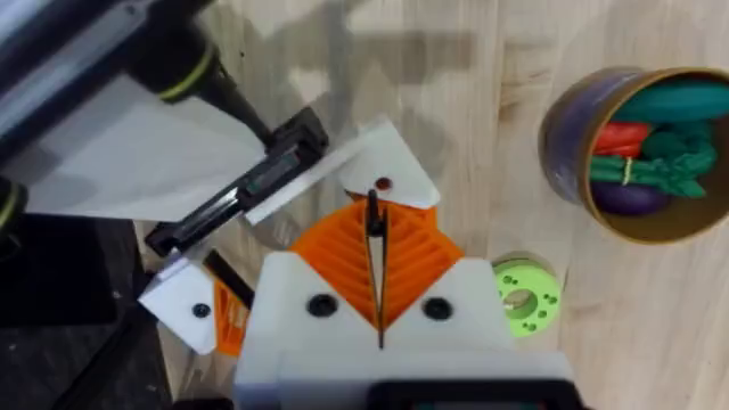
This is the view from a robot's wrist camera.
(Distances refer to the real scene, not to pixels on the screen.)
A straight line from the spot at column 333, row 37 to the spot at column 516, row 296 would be 33 centimeters long.
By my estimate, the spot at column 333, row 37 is 36 centimeters from the camera.
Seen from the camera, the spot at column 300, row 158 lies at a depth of 20 centimeters.
